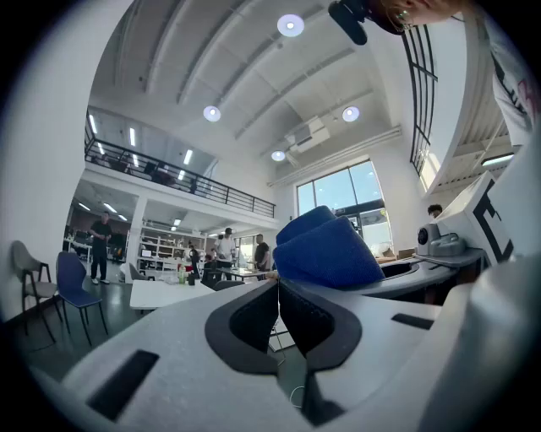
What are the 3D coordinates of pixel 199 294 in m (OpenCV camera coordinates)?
(-0.652, 0.670, 0.896)

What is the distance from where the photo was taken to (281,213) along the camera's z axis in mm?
6235

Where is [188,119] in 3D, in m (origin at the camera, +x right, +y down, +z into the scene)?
(-3.462, -3.827, 3.759)

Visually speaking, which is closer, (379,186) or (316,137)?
(379,186)

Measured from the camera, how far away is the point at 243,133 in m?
4.875

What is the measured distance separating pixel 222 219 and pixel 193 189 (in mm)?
1557

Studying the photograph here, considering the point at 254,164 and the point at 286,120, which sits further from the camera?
the point at 254,164

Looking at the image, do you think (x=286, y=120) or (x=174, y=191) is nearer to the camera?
(x=174, y=191)

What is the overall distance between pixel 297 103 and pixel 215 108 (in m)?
2.865

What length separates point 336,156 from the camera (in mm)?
4488

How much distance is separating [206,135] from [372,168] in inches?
262.70

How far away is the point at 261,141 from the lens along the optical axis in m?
5.440

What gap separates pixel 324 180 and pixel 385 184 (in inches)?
100.45

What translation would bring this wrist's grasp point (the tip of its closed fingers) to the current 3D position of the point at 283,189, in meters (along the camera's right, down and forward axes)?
(0.406, -1.430, 6.466)

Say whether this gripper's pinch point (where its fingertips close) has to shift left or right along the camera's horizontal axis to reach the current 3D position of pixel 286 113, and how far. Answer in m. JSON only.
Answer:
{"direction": "right", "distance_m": 0.427}

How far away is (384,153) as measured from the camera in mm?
3529

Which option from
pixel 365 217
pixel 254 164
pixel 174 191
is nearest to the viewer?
pixel 174 191

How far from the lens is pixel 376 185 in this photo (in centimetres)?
379.7

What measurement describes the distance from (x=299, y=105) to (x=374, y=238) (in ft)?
17.565

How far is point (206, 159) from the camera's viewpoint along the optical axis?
5.733 m

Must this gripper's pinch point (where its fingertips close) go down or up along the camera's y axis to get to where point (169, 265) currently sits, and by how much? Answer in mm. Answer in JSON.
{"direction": "down", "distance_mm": 1143}

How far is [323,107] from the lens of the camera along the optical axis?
373.5 cm

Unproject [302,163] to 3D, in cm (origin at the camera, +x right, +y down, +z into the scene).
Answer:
(121.2, -241.0, 555.5)

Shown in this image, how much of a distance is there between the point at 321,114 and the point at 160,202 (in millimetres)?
6104

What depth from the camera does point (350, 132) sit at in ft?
13.809

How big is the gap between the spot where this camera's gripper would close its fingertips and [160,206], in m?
5.257

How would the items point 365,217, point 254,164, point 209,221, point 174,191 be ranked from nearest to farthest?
point 174,191, point 365,217, point 209,221, point 254,164
